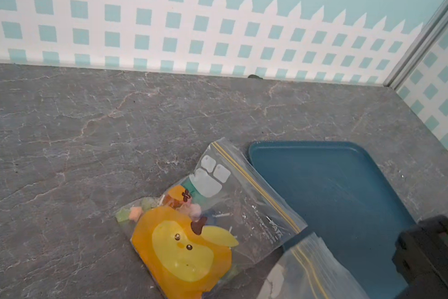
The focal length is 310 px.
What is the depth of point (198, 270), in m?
0.362
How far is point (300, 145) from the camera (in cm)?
59.9
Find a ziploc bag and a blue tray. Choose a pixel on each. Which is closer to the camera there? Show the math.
Ziploc bag: pixel (220, 219), depth ~ 40.5 cm
Blue tray: pixel (329, 179), depth ~ 56.2 cm
Comparison: 40.5 < 56.2
Closer to the camera: ziploc bag
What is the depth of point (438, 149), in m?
0.712
